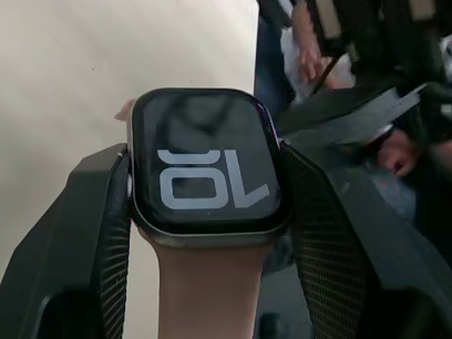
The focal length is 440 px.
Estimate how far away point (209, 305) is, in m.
0.091
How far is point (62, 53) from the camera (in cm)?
24.1
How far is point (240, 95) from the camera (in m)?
0.113
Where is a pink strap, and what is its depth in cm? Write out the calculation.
Location: (202, 300)
Endpoints: (158, 311), (255, 311)
Span in the image = 255 - 158 = 97 px
Real span ~ 2.0 cm
Distance = focal length * real span / span in the image = 440 * 2.0 / 97 = 9.1 cm
